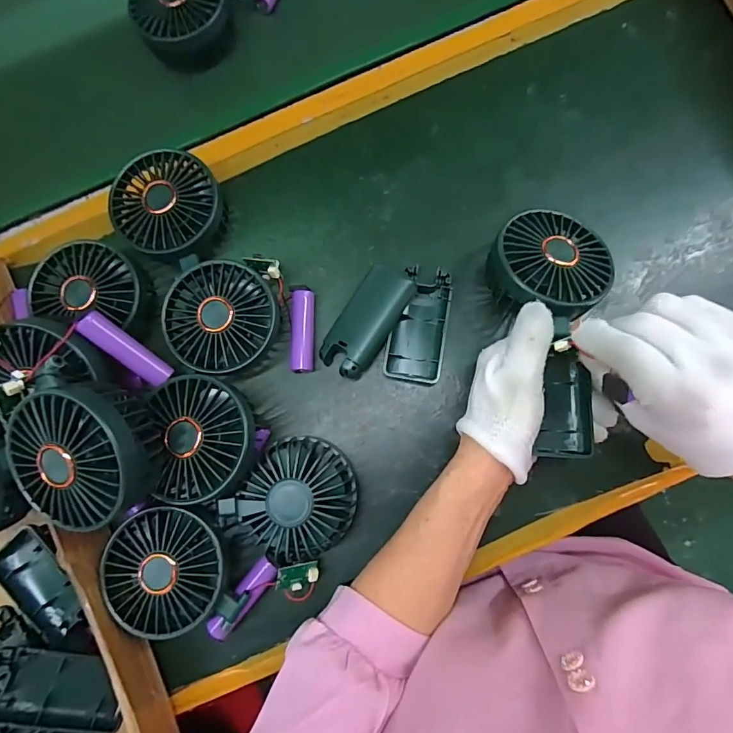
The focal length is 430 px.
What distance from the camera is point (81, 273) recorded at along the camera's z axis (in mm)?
333

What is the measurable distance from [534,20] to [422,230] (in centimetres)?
22.2

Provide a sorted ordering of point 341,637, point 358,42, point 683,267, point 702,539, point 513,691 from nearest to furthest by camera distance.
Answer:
point 513,691 → point 341,637 → point 683,267 → point 358,42 → point 702,539

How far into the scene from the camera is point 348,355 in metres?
0.335

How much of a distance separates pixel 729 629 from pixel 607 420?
0.413ft

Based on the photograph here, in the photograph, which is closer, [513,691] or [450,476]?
[513,691]

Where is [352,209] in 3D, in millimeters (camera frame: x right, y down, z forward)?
(-13, -139, 377)

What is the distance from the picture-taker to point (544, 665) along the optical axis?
23.1cm

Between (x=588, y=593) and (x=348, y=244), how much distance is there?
1.042 feet

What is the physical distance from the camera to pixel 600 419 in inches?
11.67

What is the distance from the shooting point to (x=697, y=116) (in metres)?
0.368

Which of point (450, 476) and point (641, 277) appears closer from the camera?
point (450, 476)

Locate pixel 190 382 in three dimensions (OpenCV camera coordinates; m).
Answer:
(-0.125, 0.011, 0.302)

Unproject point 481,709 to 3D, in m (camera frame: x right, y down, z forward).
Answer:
(0.059, 0.175, 0.218)

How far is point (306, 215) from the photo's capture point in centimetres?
37.7

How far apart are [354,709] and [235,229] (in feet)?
1.170

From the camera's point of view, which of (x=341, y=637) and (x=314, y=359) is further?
(x=314, y=359)

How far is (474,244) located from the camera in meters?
0.364

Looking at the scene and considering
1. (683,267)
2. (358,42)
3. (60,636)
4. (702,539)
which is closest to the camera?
(60,636)

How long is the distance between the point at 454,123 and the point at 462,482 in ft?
1.016

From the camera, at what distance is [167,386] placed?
30.2 centimetres

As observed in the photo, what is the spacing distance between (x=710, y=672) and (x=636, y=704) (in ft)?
0.145

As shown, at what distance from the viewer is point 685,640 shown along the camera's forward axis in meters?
0.226
